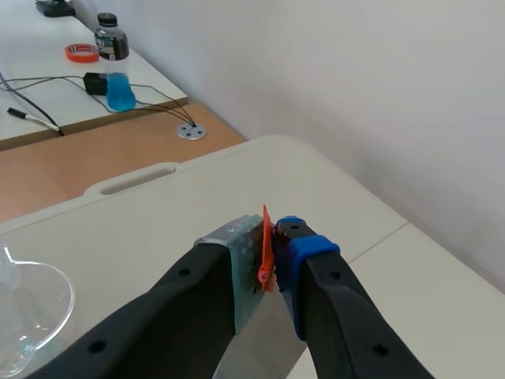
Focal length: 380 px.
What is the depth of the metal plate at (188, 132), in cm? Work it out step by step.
Actual span ≈ 7.0 cm
Edge pixels: (177, 129), (205, 133)
Apparent span = √((205 − 177)² + (133 − 129)²) = 28 px
Distance from the camera = focal length × actual span ÷ apparent span = 380 × 7.0 ÷ 28 = 95.0 cm
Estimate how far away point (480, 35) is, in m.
0.499
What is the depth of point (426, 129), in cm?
61.3
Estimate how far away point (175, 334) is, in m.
0.077
